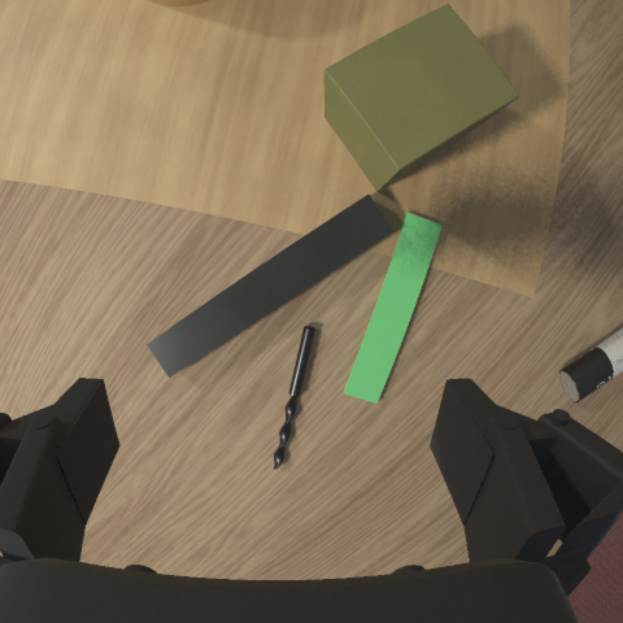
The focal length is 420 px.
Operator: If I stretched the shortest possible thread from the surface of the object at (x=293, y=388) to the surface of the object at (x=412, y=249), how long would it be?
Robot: 2 centimeters
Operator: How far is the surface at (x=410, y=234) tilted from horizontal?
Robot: 0 deg
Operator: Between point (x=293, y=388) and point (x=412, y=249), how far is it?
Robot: 9 centimeters
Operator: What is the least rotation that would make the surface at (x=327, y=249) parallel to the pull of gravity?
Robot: 90 deg
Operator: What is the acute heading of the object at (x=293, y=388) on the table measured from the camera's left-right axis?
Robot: 77 deg
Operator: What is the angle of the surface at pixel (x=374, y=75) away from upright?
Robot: 90 deg
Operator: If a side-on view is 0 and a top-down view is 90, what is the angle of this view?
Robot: 80 deg
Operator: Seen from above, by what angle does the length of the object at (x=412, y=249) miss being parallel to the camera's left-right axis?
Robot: 72 deg
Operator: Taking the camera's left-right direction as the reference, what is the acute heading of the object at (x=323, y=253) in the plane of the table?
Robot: 33 deg
